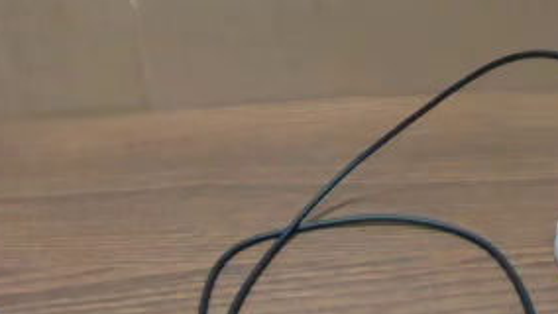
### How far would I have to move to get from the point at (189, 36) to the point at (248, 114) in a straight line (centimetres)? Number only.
9.5

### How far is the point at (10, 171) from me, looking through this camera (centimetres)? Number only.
56.1

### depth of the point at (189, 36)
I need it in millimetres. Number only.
614

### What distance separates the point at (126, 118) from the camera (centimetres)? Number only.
63.6

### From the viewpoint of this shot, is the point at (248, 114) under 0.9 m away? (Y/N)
Y.

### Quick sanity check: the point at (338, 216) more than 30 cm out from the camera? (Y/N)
Y.

